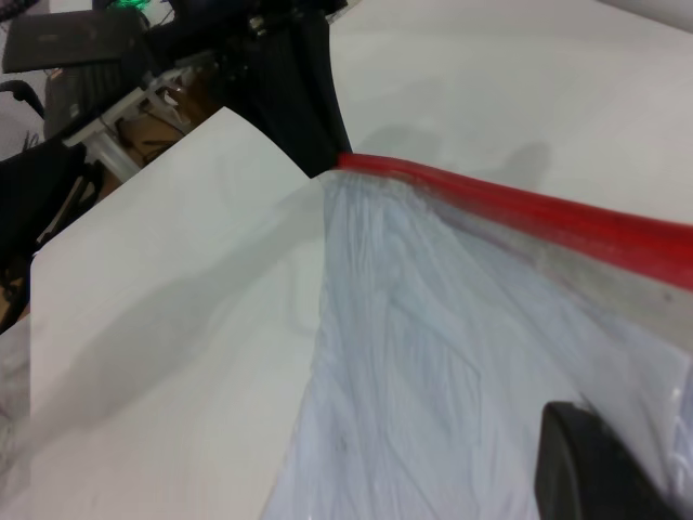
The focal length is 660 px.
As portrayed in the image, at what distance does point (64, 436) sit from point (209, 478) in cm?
17.2

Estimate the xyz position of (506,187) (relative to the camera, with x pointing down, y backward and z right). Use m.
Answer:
(-0.046, -0.388, 0.097)

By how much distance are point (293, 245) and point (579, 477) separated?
0.440 meters

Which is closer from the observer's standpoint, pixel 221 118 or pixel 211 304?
pixel 211 304

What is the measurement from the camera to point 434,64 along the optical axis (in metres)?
0.576

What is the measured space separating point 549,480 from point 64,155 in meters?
1.883

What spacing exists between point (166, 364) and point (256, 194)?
17.4cm

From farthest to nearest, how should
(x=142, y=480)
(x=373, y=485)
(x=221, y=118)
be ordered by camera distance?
(x=221, y=118)
(x=142, y=480)
(x=373, y=485)

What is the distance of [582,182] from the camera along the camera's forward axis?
41.4 cm

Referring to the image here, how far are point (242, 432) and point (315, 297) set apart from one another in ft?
0.351

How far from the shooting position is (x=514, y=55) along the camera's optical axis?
1.723ft

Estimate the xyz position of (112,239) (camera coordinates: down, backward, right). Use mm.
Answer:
(-27, -686, -236)

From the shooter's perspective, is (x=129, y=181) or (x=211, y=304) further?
(x=129, y=181)

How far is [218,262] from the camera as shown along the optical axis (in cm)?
56.5

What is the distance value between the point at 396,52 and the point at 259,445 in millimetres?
386

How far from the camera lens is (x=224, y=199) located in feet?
2.034

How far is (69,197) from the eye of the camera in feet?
5.939

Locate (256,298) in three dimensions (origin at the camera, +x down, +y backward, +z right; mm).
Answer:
(26, -511, -66)

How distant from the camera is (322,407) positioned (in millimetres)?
410

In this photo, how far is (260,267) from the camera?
531 mm

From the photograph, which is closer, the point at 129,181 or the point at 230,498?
the point at 230,498

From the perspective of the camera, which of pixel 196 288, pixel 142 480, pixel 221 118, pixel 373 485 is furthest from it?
pixel 221 118

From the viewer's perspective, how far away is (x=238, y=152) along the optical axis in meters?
0.660
